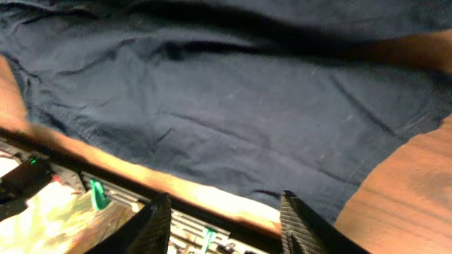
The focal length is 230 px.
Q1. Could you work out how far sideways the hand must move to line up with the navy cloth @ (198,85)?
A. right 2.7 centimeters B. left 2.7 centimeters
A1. B.

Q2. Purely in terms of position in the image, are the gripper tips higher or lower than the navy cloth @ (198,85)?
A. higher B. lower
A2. B.

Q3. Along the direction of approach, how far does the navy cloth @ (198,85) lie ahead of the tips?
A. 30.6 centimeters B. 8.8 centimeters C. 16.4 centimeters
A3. C.

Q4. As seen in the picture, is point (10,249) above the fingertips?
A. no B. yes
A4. A.

